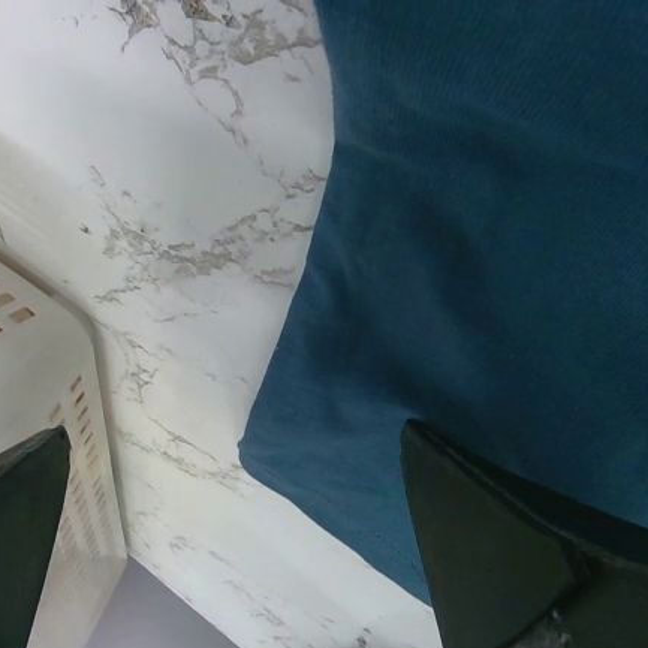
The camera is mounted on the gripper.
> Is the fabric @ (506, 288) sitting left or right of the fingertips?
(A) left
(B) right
B
